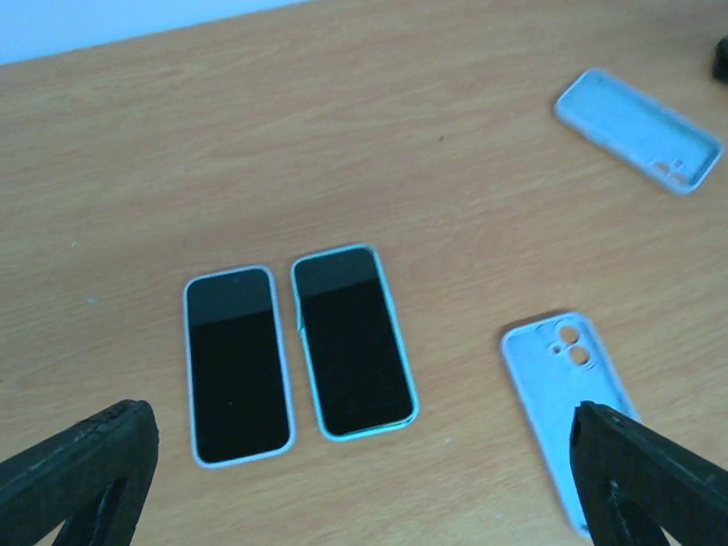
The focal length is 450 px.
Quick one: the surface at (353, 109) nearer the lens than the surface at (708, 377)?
no
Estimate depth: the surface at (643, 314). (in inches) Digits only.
14.5
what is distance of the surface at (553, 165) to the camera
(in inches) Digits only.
16.8
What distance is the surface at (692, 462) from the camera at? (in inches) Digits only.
2.7
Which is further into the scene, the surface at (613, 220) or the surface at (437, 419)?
surface at (613, 220)
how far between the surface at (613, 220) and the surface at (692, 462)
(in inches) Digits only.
15.3
